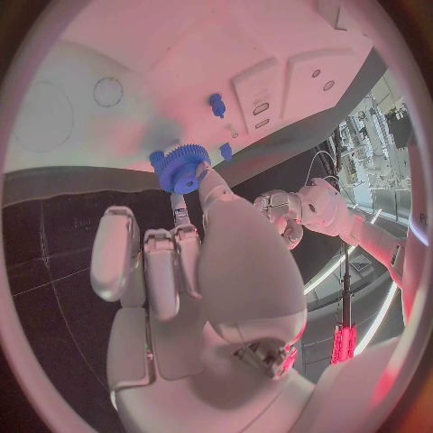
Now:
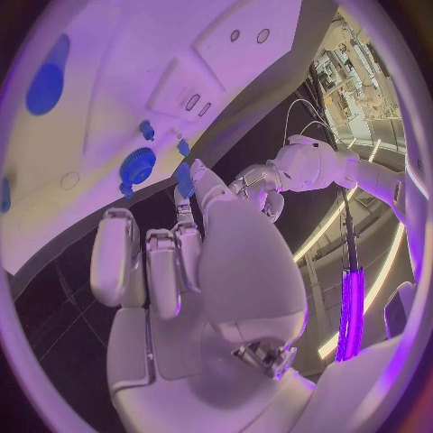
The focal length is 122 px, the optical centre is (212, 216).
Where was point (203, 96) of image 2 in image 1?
[269, 110]
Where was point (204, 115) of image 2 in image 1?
[258, 128]
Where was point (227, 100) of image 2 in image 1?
[276, 127]
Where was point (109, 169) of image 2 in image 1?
[156, 121]
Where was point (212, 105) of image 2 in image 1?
[268, 123]
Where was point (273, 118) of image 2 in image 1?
[293, 164]
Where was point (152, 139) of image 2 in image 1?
[221, 115]
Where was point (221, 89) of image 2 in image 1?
[280, 114]
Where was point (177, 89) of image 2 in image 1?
[261, 86]
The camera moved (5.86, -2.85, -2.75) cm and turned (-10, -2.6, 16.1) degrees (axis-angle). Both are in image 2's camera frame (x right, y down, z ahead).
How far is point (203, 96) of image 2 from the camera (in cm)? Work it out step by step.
Match in image 1: (269, 110)
Lens distortion: too large to triangulate
Estimated depth ≈ 13.7 cm
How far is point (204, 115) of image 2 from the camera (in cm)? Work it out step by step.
Match in image 1: (258, 128)
Lens distortion: too large to triangulate
Estimated depth ≈ 17.8 cm
